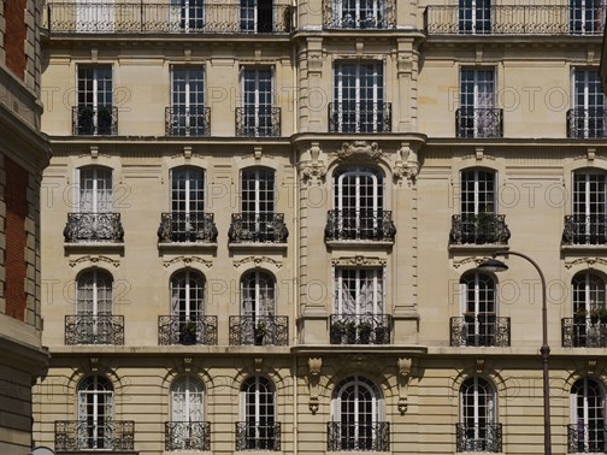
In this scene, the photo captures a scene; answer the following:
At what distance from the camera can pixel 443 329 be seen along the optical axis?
73.6 m

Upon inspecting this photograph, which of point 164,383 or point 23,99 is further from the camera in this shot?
point 164,383

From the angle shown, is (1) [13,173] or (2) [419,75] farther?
(2) [419,75]

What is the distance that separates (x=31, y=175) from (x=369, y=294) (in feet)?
90.2

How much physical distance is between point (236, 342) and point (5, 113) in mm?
30276

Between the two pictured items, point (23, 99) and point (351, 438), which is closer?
point (23, 99)

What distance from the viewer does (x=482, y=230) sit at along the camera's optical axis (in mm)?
73942

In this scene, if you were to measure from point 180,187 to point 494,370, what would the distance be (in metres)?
12.5

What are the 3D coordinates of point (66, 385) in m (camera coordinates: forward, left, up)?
(73.39, 8.08, -5.41)

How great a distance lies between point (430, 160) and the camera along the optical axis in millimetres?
74523

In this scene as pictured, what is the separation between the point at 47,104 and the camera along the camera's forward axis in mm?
74283

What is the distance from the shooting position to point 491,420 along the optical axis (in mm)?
73685

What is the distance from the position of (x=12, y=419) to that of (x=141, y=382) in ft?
92.3

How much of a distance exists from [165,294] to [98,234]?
312 centimetres

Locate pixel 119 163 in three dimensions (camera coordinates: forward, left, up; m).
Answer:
(74.26, 6.34, 2.23)

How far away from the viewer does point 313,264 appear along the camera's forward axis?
2889 inches

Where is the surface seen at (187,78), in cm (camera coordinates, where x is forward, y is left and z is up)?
(7486, 405, 518)

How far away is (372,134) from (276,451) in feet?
37.2

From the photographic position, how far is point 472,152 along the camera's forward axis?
243 ft

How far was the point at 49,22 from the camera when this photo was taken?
74346mm

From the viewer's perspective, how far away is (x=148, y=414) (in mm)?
73429
